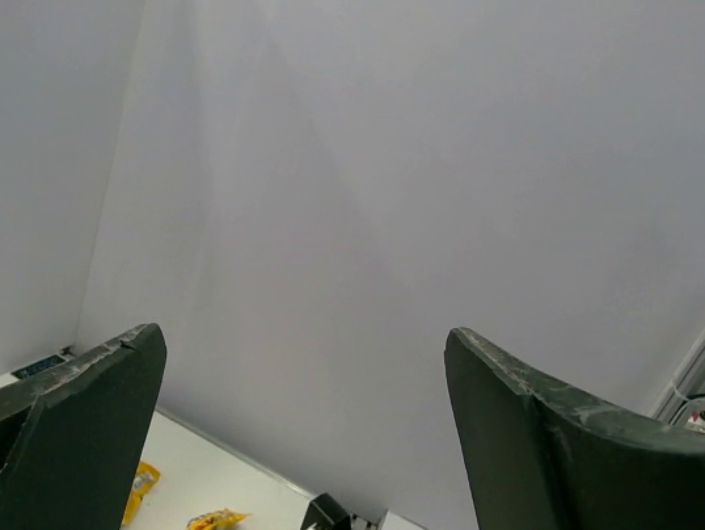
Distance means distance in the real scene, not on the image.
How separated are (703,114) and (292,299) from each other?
0.651 metres

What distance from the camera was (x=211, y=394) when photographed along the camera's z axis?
39.39 inches

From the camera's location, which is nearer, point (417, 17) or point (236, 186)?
point (417, 17)

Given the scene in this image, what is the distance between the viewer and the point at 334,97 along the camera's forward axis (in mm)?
815

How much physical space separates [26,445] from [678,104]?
2.680 feet

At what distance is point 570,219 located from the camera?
75.9 centimetres

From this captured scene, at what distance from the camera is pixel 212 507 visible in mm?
819

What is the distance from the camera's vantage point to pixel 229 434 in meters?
1.005

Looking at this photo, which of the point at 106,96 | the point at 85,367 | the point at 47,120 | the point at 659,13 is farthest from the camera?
the point at 106,96

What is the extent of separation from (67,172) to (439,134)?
0.637 metres

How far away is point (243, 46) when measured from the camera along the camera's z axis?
2.765 ft

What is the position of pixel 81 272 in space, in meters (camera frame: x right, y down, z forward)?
(-0.553, 0.015, 1.015)

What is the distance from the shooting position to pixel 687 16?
67.9cm

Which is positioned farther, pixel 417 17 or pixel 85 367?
pixel 417 17

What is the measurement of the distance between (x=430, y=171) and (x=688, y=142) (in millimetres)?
337

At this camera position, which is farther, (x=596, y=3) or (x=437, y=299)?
(x=437, y=299)

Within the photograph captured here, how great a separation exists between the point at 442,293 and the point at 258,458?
498 mm

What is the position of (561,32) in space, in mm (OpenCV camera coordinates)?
(281, -313, 716)

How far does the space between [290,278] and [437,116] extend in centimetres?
36.1

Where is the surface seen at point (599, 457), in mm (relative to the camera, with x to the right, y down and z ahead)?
(32, 25, 67)

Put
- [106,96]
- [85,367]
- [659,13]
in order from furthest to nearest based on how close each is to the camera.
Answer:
1. [106,96]
2. [659,13]
3. [85,367]

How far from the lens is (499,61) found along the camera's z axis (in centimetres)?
74.2

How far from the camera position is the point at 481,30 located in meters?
0.741
